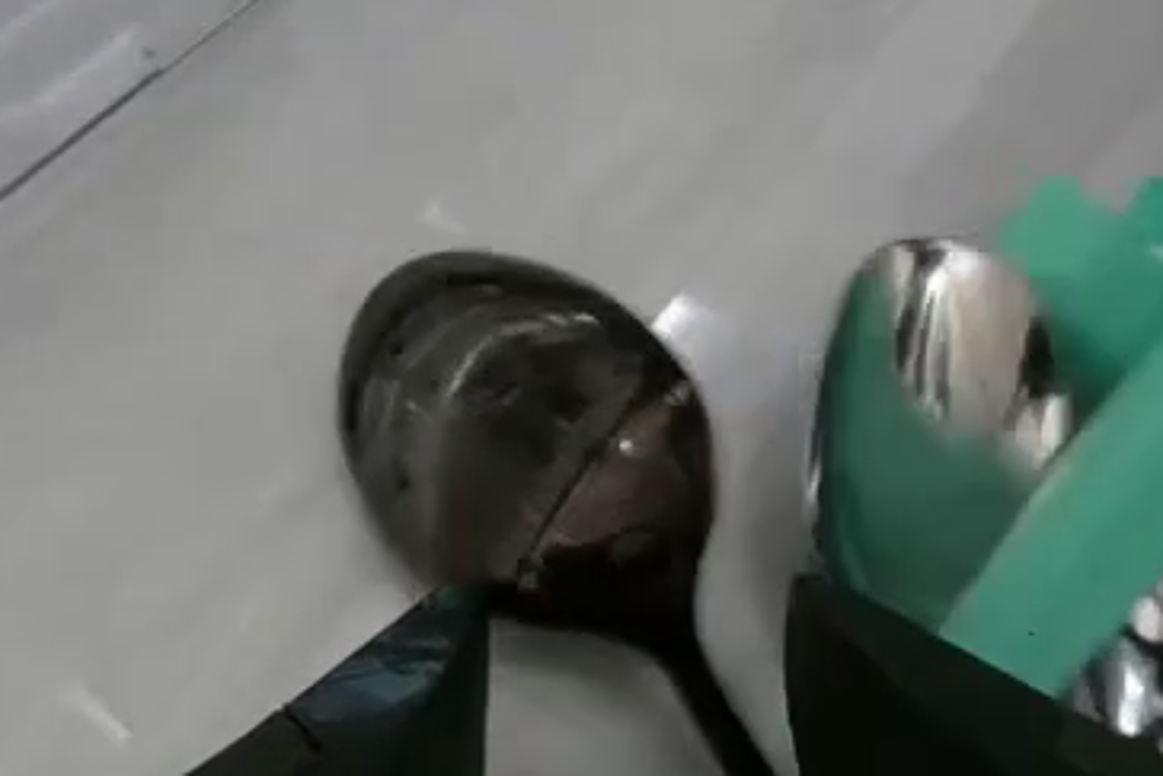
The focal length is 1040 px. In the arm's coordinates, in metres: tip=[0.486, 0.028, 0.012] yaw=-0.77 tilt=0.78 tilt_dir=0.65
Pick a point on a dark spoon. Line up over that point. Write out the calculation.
Dark spoon: pixel (522, 407)
Where the gripper would land: (622, 632)
Offset right in the picture ≈ -0.012 m
Offset up in the picture ≈ 0.022 m
Picture right, in the arm's axes = (cos(yaw), sin(yaw)) = (cos(-0.77), sin(-0.77)) = (0.718, -0.696)
Picture up, in the arm's axes = (-sin(yaw), cos(yaw)) = (0.696, 0.718)
Move = offset right × picture right + offset up × picture up = -0.012 × (0.718, -0.696) + 0.022 × (0.696, 0.718) = (0.007, 0.024) m
New position = tip + move = (0.486, 0.028) + (0.007, 0.024) = (0.493, 0.052) m
Length of the move = √(0.007² + 0.024²) = 0.025 m
Lined up already (within 0.02 m)? 0.025 ≥ 0.02, so no
